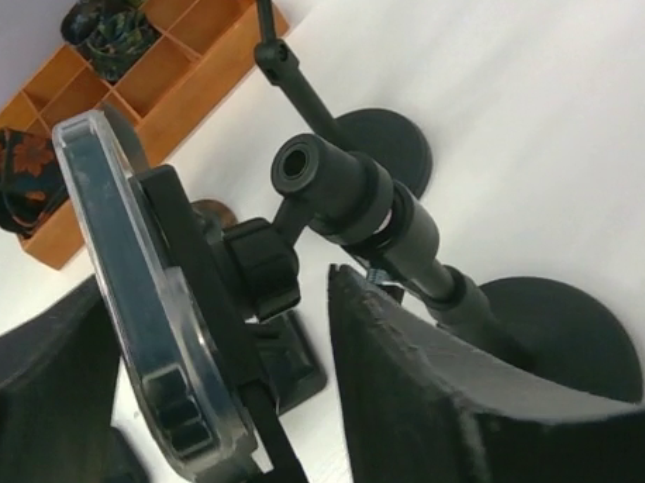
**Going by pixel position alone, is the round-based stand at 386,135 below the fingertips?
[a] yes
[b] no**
[b]

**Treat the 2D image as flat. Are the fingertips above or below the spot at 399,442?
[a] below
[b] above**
[b]

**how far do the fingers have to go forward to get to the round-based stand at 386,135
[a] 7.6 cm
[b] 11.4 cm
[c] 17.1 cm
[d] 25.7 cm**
[d]

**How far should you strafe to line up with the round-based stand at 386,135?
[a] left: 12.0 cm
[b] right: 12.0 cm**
[b]

